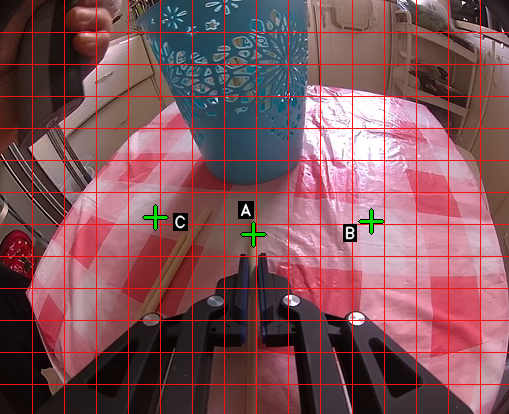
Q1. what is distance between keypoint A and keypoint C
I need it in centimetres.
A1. Around 9.4 centimeters.

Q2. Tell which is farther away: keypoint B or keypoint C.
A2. It's keypoint C.

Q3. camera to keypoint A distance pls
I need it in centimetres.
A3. It's about 14.3 centimeters away.

